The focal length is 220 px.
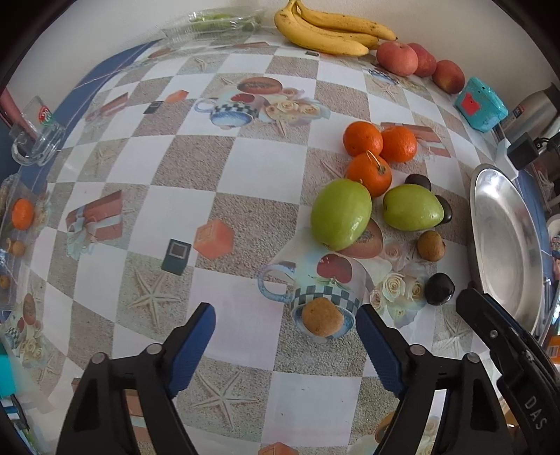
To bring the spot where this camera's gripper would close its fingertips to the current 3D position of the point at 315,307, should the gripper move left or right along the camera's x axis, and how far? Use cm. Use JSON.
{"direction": "right", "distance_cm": 1.9}

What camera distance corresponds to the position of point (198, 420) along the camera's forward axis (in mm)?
111

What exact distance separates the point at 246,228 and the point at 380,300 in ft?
0.37

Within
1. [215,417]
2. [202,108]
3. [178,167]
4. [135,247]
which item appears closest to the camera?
[215,417]

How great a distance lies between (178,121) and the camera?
0.18 metres

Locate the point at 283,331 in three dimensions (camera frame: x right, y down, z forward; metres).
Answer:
(0.000, 0.056, 0.136)

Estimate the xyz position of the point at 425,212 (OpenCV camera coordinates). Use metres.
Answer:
(0.103, -0.025, 0.132)

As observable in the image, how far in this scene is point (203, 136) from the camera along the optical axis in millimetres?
175

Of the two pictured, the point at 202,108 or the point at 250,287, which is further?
the point at 202,108

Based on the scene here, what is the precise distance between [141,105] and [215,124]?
13.2cm

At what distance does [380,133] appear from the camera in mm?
162

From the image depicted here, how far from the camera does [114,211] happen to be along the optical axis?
5.89 inches

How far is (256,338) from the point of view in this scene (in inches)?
5.26

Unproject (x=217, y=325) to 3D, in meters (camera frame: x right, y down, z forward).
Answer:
(-0.045, 0.053, 0.134)

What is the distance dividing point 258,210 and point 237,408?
147 mm

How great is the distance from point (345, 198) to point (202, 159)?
0.12m

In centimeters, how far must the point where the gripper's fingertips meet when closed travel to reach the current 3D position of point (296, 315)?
1.6

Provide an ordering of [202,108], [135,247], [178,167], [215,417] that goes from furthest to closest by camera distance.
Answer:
[202,108]
[178,167]
[135,247]
[215,417]

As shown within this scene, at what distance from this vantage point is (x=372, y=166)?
0.14 meters

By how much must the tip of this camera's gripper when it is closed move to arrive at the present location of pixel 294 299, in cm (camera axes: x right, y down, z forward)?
(0.7, 0.1, 1.1)

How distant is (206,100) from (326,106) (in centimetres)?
13.2

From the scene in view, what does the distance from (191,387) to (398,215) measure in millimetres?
195

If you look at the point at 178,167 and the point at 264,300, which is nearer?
the point at 264,300

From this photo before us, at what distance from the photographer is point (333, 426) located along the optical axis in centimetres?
11.7

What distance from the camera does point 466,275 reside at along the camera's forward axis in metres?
0.16

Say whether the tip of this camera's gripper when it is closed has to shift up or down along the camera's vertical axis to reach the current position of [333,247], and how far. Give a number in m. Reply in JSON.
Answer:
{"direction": "up", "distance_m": 0.034}
